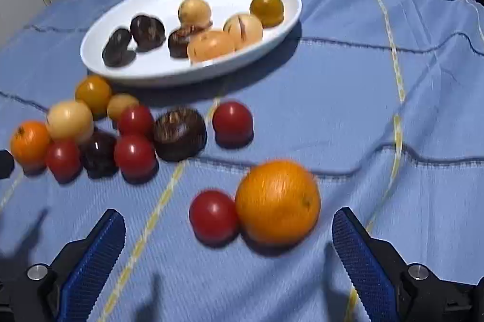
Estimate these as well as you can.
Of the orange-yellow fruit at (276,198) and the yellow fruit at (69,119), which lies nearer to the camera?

The orange-yellow fruit, by the look of it.

